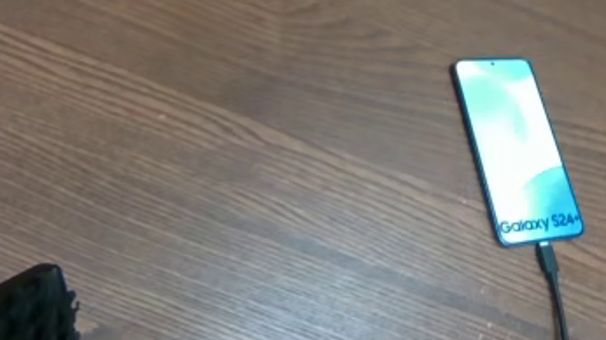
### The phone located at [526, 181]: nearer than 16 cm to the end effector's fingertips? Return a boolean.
False

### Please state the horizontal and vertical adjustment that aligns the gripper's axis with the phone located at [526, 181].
14.1 cm right and 18.4 cm down

